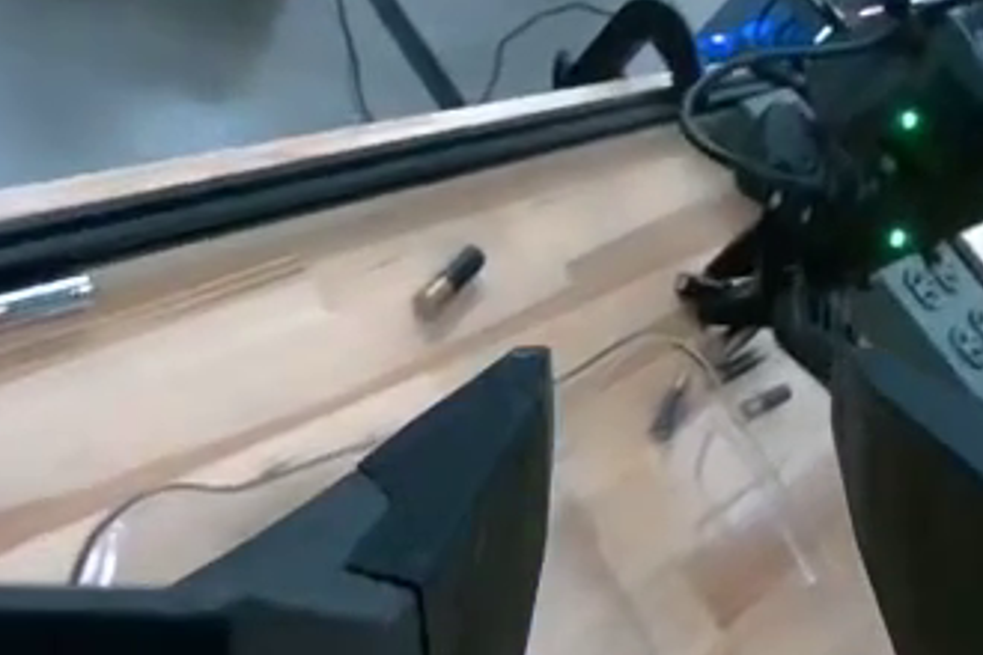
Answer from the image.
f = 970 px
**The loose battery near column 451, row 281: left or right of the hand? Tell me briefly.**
Easy: left.

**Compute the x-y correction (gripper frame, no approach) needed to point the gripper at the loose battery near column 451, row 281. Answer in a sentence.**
Shift 9.6 centimeters to the left and 13.5 centimeters down.

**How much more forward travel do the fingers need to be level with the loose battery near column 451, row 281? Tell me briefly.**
About 34.7 centimeters.

